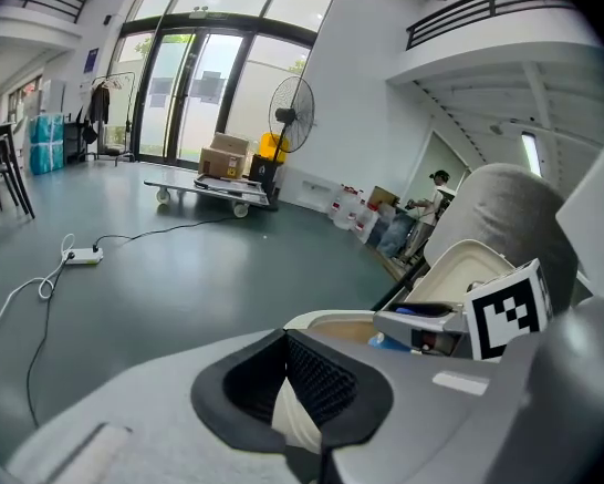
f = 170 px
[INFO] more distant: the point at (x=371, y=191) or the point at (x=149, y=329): point at (x=371, y=191)
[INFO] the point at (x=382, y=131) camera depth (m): 2.36
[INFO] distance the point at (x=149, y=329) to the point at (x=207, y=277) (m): 0.36
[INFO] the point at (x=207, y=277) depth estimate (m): 0.73
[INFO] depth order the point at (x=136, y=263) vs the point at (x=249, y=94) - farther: point at (x=249, y=94)
